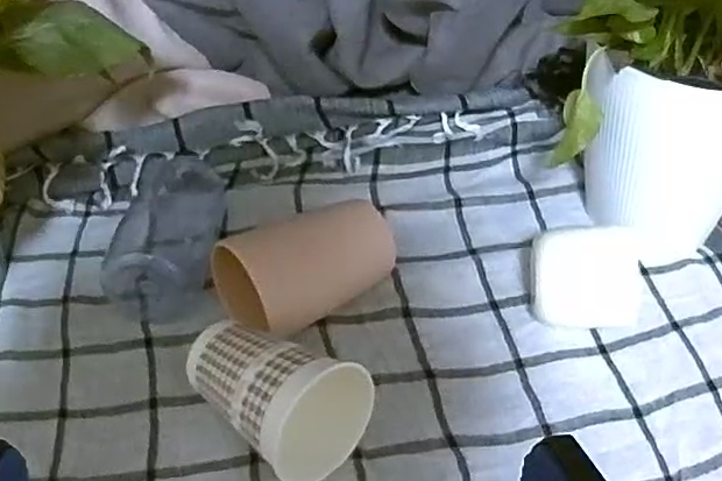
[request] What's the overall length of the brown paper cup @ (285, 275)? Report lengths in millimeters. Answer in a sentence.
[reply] The estimate for the length of the brown paper cup @ (285, 275) is 123 millimeters.
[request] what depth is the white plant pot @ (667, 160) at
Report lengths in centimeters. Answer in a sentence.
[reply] The white plant pot @ (667, 160) has a depth from the camera of 42.2 centimeters.
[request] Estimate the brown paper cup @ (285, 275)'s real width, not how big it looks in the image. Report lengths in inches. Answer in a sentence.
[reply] The estimated width of the brown paper cup @ (285, 275) is 2.6 inches.
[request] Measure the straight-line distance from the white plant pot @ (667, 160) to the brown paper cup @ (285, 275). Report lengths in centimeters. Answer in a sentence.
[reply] Going straight from the white plant pot @ (667, 160) to the brown paper cup @ (285, 275) covers 26.6 centimeters.
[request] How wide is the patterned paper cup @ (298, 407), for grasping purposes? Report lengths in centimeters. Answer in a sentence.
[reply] For the patterned paper cup @ (298, 407), the width is 5.9 centimeters.
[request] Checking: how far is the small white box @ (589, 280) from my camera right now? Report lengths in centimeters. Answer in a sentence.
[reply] The camera is separated from the small white box @ (589, 280) by 41.6 centimeters.
